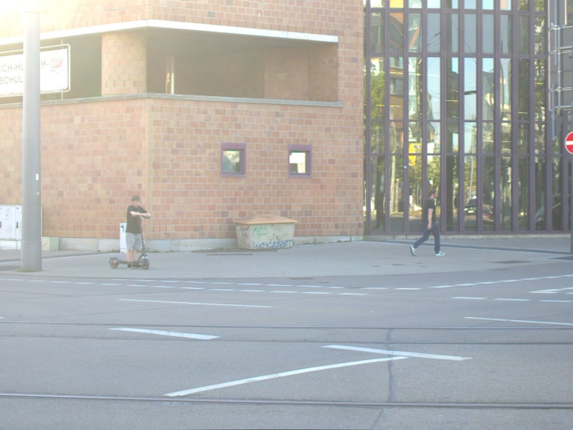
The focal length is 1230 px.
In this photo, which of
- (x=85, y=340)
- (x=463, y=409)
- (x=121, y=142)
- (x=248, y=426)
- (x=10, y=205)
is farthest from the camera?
(x=10, y=205)

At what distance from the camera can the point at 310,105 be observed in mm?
37730

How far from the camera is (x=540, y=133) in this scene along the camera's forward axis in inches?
1590

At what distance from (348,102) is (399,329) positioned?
24.7m

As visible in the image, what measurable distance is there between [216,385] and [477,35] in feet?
104

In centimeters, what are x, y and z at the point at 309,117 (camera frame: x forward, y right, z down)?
(3775, 70, -298)

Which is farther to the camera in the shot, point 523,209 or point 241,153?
point 523,209

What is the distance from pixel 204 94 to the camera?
4384 cm

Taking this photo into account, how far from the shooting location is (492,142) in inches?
1576

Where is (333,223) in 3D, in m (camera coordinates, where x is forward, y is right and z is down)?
(38.28, 1.48, 0.26)

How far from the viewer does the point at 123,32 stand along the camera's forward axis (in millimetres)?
36072

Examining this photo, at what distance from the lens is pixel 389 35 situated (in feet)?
131

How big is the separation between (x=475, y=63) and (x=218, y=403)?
32332 mm

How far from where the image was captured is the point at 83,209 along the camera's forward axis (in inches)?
1454

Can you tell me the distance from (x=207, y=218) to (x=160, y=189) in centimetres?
172

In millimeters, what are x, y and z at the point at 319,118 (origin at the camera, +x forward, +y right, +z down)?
(37921, 1015, -2961)

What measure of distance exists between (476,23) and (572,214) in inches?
278

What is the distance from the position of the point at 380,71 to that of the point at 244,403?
103 ft

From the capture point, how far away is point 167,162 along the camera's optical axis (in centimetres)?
3505

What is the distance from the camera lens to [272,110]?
3699cm

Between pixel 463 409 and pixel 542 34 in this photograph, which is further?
pixel 542 34

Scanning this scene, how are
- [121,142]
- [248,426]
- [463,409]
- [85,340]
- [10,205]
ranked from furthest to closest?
1. [10,205]
2. [121,142]
3. [85,340]
4. [463,409]
5. [248,426]

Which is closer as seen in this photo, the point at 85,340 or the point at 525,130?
the point at 85,340
